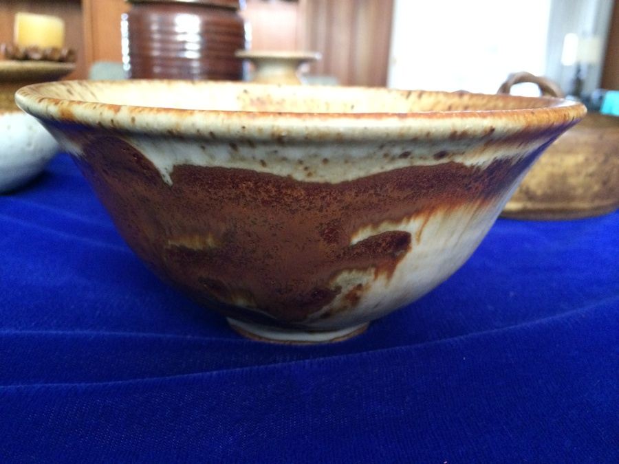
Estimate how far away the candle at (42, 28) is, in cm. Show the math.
Edges: (13, 30), (65, 30)
Physical size ≈ 6.8 cm
Size in the image = 65 - 13 = 52 px
Focal length ≈ 540 px
Distance from the camera = focal length * physical size / size in the image = 540 * 6.8 / 52 = 70.6 cm
